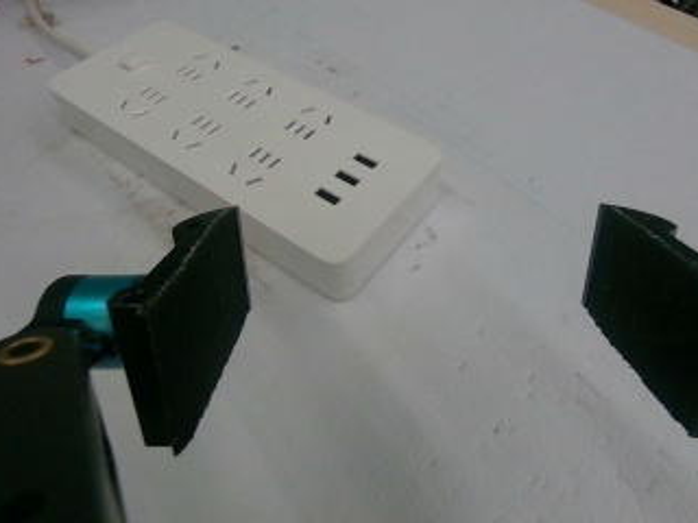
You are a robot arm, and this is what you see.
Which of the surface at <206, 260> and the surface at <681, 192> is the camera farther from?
The surface at <681, 192>
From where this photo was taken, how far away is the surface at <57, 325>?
Roughly 3.2 in
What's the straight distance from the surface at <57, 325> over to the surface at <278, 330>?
Roughly 5.1 in
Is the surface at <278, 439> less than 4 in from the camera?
Nope
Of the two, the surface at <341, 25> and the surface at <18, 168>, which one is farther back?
The surface at <341, 25>
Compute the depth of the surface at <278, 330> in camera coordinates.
Roughly 8.2 in
